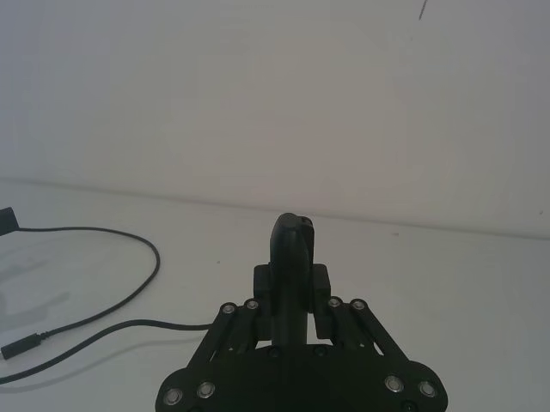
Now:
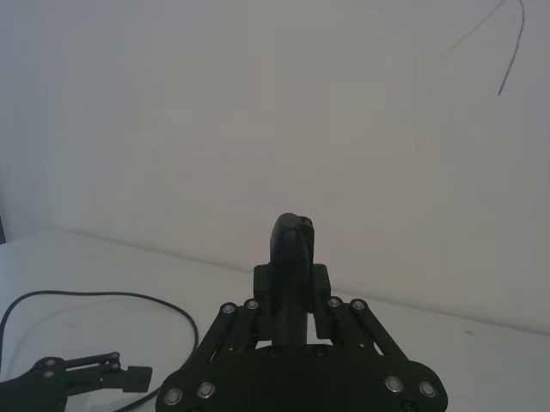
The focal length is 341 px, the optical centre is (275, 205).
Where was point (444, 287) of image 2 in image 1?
[378, 203]
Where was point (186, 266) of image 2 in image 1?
[141, 202]
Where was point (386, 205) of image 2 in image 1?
[327, 131]
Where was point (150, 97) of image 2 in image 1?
[84, 27]
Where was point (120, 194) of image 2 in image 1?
[63, 135]
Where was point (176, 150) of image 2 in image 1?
[119, 85]
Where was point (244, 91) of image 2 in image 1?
[185, 19]
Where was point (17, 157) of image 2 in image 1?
out of view
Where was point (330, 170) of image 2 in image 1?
[274, 99]
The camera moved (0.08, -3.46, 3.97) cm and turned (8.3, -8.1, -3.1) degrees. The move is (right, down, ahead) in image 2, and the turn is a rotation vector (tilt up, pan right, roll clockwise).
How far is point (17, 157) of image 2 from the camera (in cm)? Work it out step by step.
Same point in image 1: out of view, so can't triangulate
Depth by eye ≈ 75.2 cm
